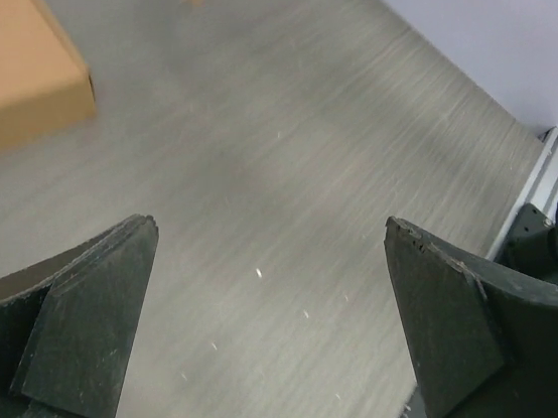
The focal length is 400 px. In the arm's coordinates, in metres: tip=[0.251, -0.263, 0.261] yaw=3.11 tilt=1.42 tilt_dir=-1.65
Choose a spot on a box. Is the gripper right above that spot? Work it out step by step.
Box: at (23, 88)
Spot straight below the gripper: (191, 334)
Offset right in the image: about -0.174 m
Offset up in the image: about 0.183 m
Image right, in the arm's axes = (cos(yaw), sin(yaw)) = (cos(3.11), sin(3.11)) = (-1.000, 0.032)
Image up, in the arm's axes = (-sin(yaw), cos(yaw)) = (-0.032, -1.000)
Move = offset right * image right + offset up * image up = -0.174 * (-1.000, 0.032) + 0.183 * (-0.032, -1.000) = (0.168, -0.189) m
Goal = tip + move = (0.251, -0.263) + (0.168, -0.189) = (0.419, -0.452) m
Length of the move = sqrt(0.168^2 + (-0.189)^2) = 0.253 m
Lined up (within 0.02 m)? 0.253 >= 0.02, so no
